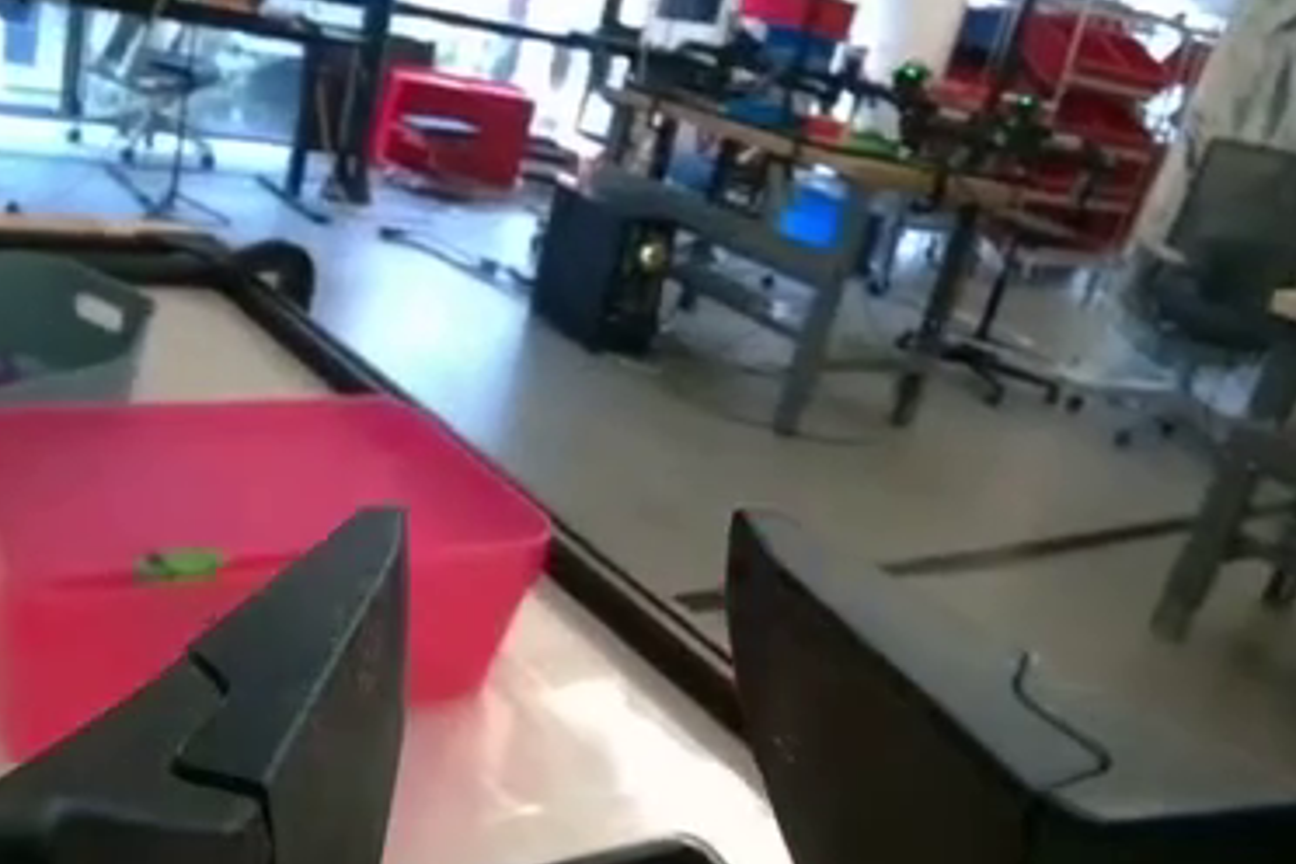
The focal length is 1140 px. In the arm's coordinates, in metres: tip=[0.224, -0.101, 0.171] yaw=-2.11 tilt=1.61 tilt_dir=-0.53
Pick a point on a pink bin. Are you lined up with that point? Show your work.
Pink bin: at (95, 486)
Going straight down, the gripper lands: below the image
Gap right in the image: about -0.128 m
Gap up in the image: about 0.290 m
Image right, in the arm's axes = (cos(yaw), sin(yaw)) = (cos(-2.11), sin(-2.11)) = (-0.513, -0.858)
Image up, in the arm's axes = (-sin(yaw), cos(yaw)) = (0.858, -0.513)
Move = gap right * image right + gap up * image up = -0.128 * (-0.513, -0.858) + 0.290 * (0.858, -0.513) = (0.314, -0.039) m
New position = tip + move = (0.224, -0.101) + (0.314, -0.039) = (0.538, -0.140) m
Length of the move = sqrt(0.314^2 + (-0.039)^2) = 0.316 m
Lined up (within 0.02 m)? 0.316 >= 0.02, so no
